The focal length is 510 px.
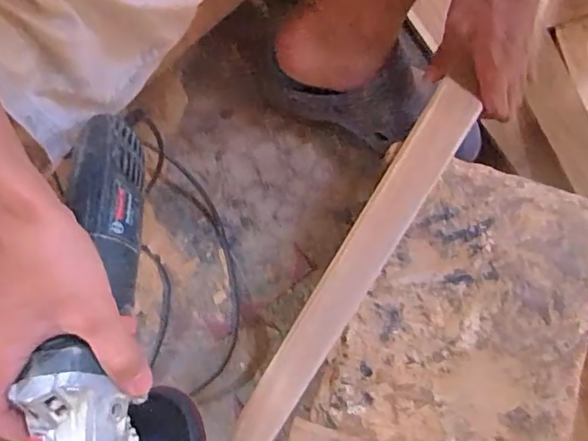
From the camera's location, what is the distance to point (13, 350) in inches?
11.61

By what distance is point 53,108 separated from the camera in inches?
16.59

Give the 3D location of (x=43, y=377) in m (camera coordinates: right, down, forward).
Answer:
(-0.147, 0.093, 0.294)

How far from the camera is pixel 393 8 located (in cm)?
52.5

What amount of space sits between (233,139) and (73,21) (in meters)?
0.300

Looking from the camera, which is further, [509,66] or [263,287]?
[263,287]

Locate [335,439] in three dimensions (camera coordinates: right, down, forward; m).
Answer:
(0.034, 0.178, 0.400)

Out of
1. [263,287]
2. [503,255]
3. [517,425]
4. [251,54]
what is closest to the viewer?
[517,425]

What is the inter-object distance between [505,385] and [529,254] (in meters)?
0.118

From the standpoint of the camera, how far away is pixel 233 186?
0.645 m

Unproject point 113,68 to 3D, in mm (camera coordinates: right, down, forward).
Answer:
(-153, -128, 445)

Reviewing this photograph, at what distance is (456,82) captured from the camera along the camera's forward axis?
0.492 m

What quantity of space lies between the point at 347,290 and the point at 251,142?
315 millimetres

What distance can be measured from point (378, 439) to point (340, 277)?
0.137 m

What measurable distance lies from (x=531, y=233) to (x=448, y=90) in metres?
0.153

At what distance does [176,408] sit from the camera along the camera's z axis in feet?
1.148

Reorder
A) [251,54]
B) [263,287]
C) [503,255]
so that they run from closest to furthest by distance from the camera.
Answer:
[503,255] < [263,287] < [251,54]

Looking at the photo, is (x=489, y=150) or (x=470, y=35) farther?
(x=489, y=150)

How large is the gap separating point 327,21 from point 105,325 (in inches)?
15.72

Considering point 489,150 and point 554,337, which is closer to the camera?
point 554,337

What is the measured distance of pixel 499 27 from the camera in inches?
18.23

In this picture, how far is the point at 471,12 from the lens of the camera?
46.2cm

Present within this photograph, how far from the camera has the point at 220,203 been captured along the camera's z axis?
639 mm
